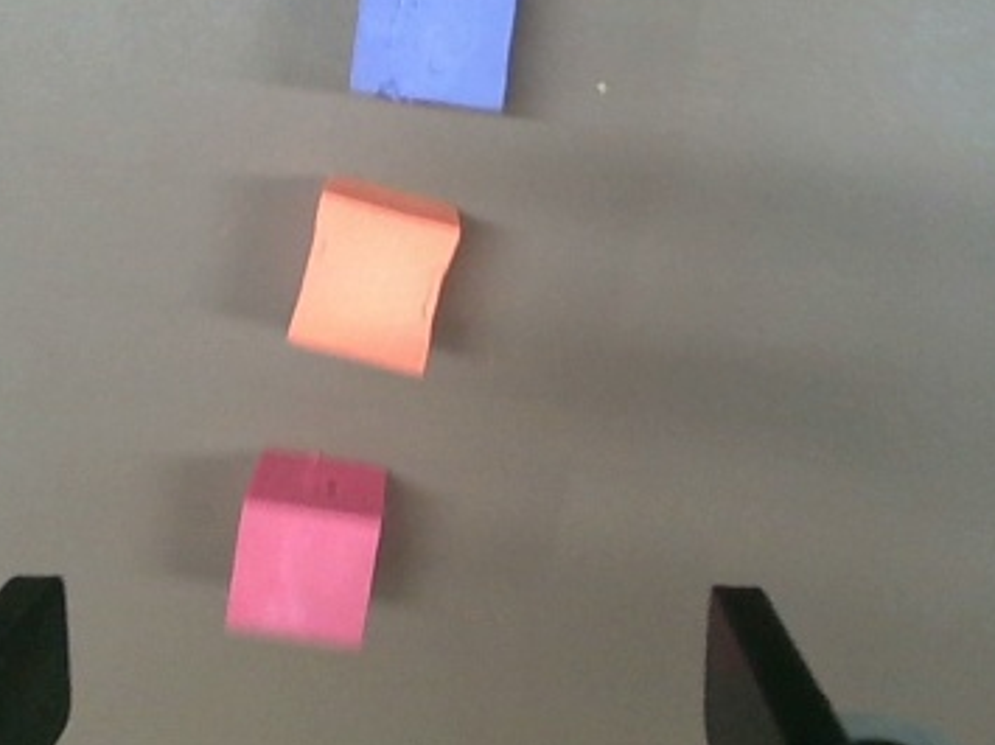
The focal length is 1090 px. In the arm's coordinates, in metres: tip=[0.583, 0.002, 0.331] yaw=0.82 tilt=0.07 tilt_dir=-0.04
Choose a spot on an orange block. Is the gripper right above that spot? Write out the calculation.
Orange block: at (382, 245)
Going straight down, the gripper lands at: (402, 287)
Error right in the image ≈ -0.008 m
Error up in the image ≈ 0.019 m
Image right, in the arm's axes = (cos(yaw), sin(yaw)) = (cos(0.82), sin(0.82)) = (0.682, 0.731)
Image up, in the arm's axes = (-sin(yaw), cos(yaw)) = (-0.731, 0.682)
Move = error right × image right + error up × image up = -0.008 × (0.682, 0.731) + 0.019 × (-0.731, 0.682) = (-0.019, 0.007) m
New position = tip + move = (0.583, 0.002) + (-0.019, 0.007) = (0.564, 0.009) m
Distance to move = √((-0.019)² + 0.007²) = 0.02025 m
Lined up (within 0.02 m)? 0.02025 ≥ 0.02, so no
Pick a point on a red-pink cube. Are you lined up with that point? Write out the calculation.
Red-pink cube: at (309, 533)
Going straight down, the gripper lands at: (402, 287)
Error right in the image ≈ -0.043 m
Error up in the image ≈ -0.105 m
Image right, in the arm's axes = (cos(yaw), sin(yaw)) = (cos(0.82), sin(0.82)) = (0.682, 0.731)
Image up, in the arm's axes = (-sin(yaw), cos(yaw)) = (-0.731, 0.682)
Move = error right × image right + error up × image up = -0.043 × (0.682, 0.731) + (-0.105) × (-0.731, 0.682) = (0.047, -0.103) m
New position = tip + move = (0.583, 0.002) + (0.047, -0.103) = (0.630, -0.101) m
Distance to move = √(0.047² + (-0.103)²) = 0.113 m
Lined up (within 0.02 m)? 0.113 ≥ 0.02, so no
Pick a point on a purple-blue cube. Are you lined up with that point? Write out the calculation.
Purple-blue cube: at (438, 12)
Going straight down, the gripper lands at: (402, 287)
Error right in the image ≈ 0.017 m
Error up in the image ≈ 0.113 m
Image right, in the arm's axes = (cos(yaw), sin(yaw)) = (cos(0.82), sin(0.82)) = (0.682, 0.731)
Image up, in the arm's axes = (-sin(yaw), cos(yaw)) = (-0.731, 0.682)
Move = error right × image right + error up × image up = 0.017 × (0.682, 0.731) + 0.113 × (-0.731, 0.682) = (-0.071, 0.089) m
New position = tip + move = (0.583, 0.002) + (-0.071, 0.089) = (0.512, 0.091) m
Distance to move = √((-0.071)² + 0.089²) = 0.114 m
Lined up (within 0.02 m)? 0.114 ≥ 0.02, so no
